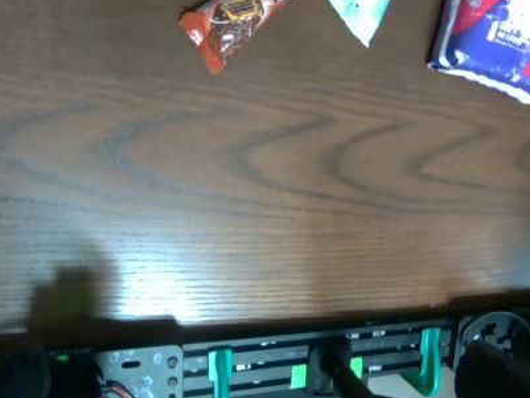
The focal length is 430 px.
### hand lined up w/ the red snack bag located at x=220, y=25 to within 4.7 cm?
No

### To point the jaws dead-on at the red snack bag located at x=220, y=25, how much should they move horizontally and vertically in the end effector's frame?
Move the gripper 2.6 cm left and 5.5 cm up.

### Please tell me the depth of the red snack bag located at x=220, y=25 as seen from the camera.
Its depth is about 35.0 cm.

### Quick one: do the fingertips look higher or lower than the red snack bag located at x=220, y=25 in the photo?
The fingertips are lower in the photo.

